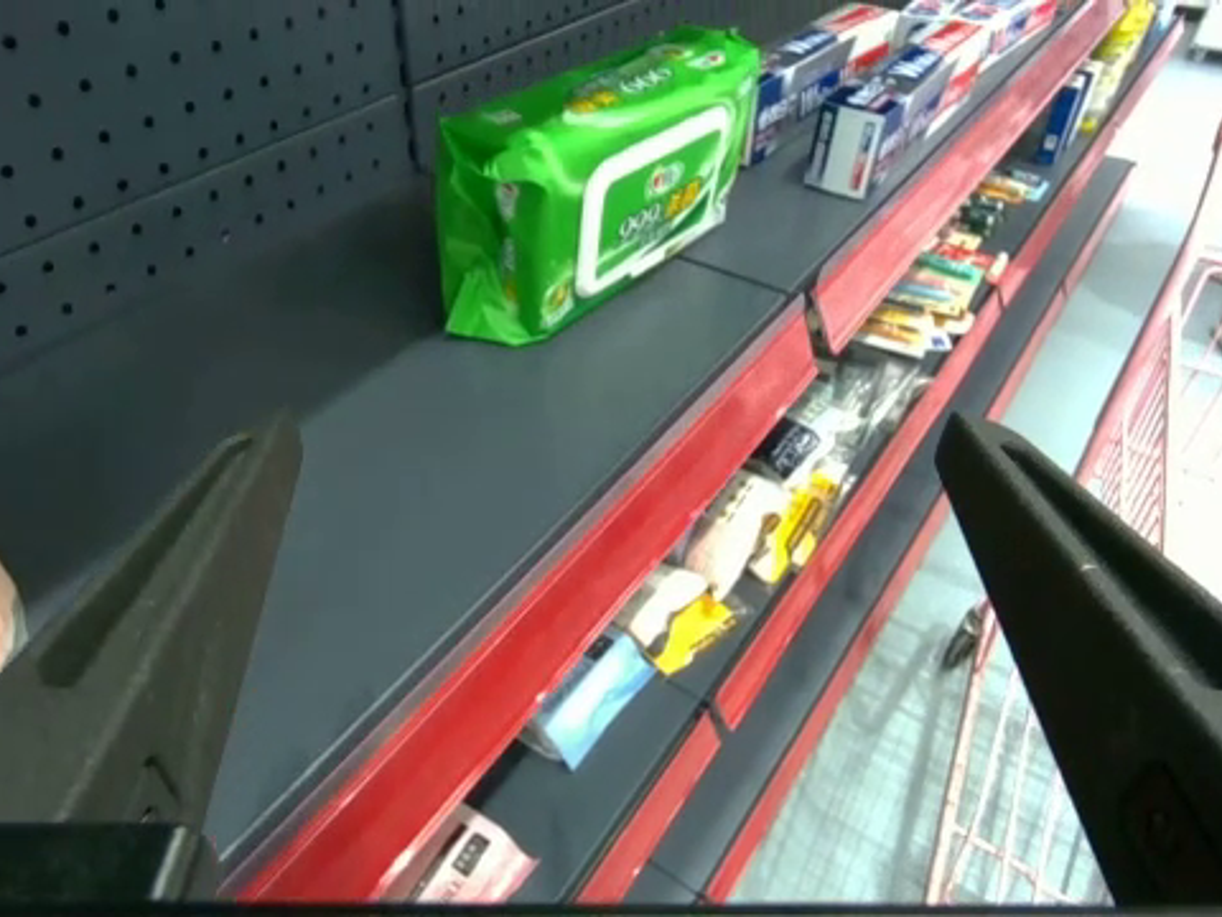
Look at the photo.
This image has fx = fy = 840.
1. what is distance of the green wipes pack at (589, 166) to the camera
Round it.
0.38 m.
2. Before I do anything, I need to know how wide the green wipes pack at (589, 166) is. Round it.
0.11 m.
